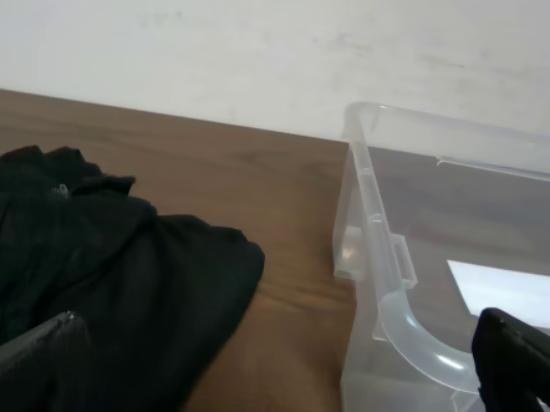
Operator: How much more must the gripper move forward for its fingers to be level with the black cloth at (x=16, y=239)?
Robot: 13.6 centimetres
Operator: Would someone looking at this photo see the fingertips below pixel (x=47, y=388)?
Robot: no
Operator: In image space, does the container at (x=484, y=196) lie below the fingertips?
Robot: no
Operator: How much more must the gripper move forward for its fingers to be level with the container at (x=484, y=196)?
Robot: 27.9 centimetres
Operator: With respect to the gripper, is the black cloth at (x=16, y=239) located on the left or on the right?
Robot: left
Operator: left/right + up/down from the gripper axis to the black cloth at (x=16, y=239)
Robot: 15.7 centimetres left, 6.4 centimetres down
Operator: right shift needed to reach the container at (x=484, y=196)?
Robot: yes
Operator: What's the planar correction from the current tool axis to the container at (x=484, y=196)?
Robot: 20.6 centimetres right, 10.7 centimetres down
